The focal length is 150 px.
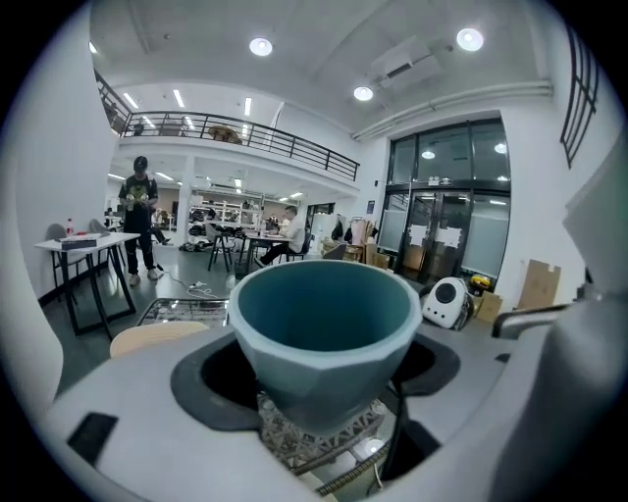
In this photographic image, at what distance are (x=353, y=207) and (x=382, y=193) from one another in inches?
48.27

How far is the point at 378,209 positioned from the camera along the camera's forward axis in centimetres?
453.0

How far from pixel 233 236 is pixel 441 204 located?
549.1cm

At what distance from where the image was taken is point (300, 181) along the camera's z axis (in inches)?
182.30

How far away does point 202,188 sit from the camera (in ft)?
10.260

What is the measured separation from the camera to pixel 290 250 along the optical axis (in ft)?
8.455

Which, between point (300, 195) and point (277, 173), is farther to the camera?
point (300, 195)

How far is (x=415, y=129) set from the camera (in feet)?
10.888

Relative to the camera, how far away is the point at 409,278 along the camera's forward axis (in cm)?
374.3

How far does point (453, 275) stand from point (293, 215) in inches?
151.25

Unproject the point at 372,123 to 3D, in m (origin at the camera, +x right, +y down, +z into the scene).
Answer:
(2.010, -4.558, 4.124)

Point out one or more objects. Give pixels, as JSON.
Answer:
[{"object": "cup", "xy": [324, 328]}]

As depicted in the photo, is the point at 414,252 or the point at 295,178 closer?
the point at 414,252

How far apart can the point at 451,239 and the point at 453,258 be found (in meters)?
0.453

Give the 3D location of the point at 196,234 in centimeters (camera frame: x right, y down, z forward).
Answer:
(-309.3, -42.3, 325.9)

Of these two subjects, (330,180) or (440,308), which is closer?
(440,308)

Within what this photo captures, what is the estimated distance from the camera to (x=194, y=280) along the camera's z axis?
5.713ft

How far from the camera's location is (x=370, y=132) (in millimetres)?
4405
